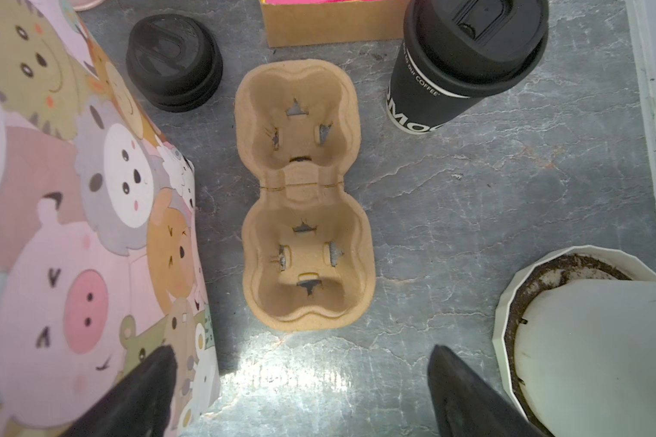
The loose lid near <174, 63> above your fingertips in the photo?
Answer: Yes
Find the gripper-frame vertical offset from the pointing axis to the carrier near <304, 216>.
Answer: Down by 3.9 centimeters
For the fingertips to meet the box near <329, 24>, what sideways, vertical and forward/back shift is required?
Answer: Right by 2.7 centimeters, up by 10.4 centimeters, forward by 25.9 centimeters
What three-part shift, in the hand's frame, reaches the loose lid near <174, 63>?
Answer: Left by 12.0 centimeters, up by 7.3 centimeters, forward by 23.7 centimeters
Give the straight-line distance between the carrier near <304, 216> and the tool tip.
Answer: 16.6 centimeters
